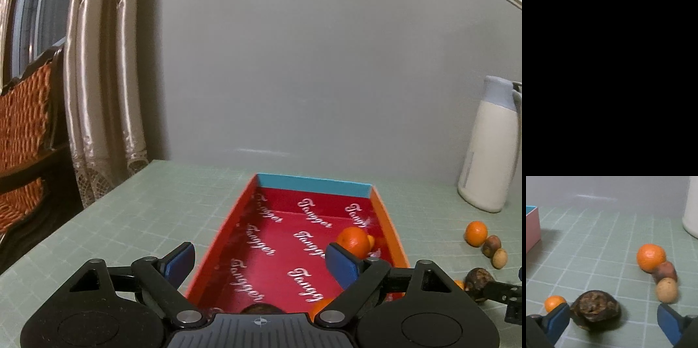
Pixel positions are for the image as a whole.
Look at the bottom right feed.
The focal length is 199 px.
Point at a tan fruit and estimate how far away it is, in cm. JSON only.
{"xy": [667, 289], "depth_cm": 20.5}
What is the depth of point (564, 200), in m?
0.497
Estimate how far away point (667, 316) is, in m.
0.114
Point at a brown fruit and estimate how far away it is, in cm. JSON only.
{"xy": [665, 271], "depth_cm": 22.2}
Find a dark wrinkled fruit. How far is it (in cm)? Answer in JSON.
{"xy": [597, 309], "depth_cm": 17.2}
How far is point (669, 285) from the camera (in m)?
0.206
